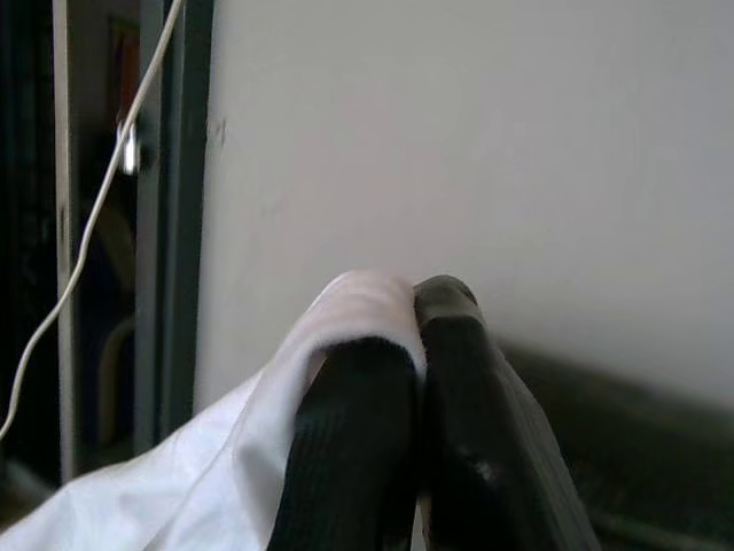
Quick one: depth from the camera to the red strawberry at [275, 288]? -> No red strawberry in view, so I can't say.
